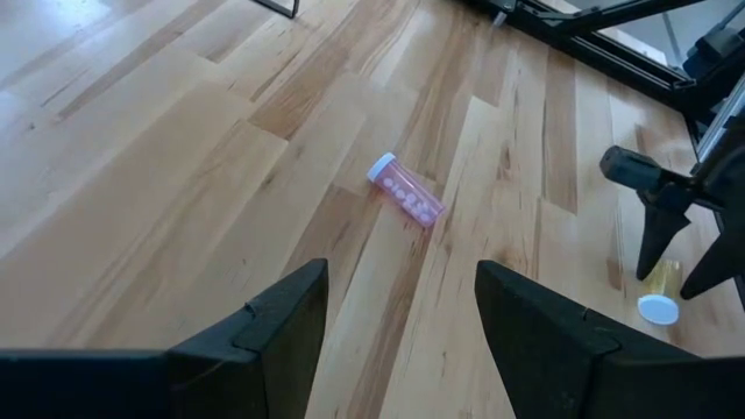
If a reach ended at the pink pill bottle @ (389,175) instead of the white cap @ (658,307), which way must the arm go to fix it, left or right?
right
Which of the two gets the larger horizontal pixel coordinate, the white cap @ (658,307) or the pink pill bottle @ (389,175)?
the white cap
